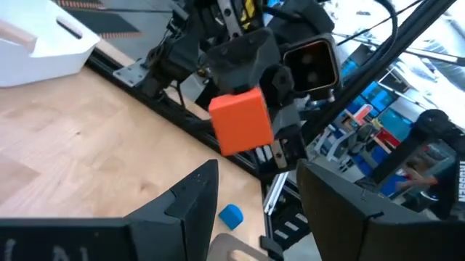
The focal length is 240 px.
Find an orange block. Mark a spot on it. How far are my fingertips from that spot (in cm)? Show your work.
Where the fingertips would meet: pixel (256, 173), depth ≈ 11.0 cm
Orange block: pixel (241, 122), depth ≈ 13.1 cm
Ahead = object depth − fingertip depth = 13.1 − 11.0 = 2.1 cm
Right of the fingertips ≈ -0.6 cm
Down from the fingertips ≈ -2.5 cm
Distance = √(ahead² + right² + down²) = √(2.1² + (-0.6)² + (-2.5)²) = 3.3 cm
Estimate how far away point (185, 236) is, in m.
0.06
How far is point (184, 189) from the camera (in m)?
0.07
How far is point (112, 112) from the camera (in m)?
0.45
